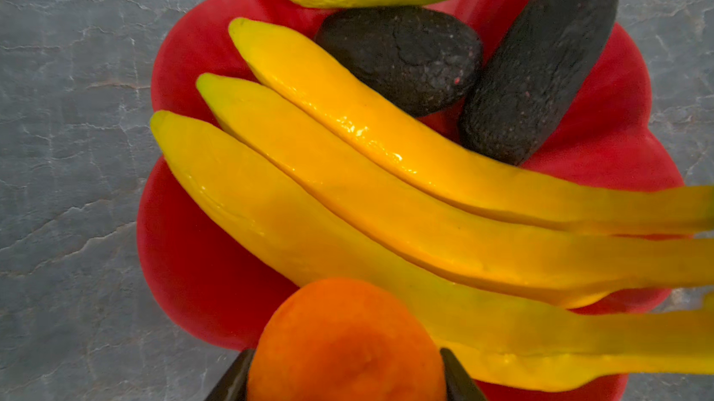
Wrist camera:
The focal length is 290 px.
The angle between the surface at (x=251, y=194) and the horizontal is 18 degrees.
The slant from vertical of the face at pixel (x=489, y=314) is 61 degrees.
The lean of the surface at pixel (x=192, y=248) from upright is 53 degrees.
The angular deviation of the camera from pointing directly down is 16 degrees.
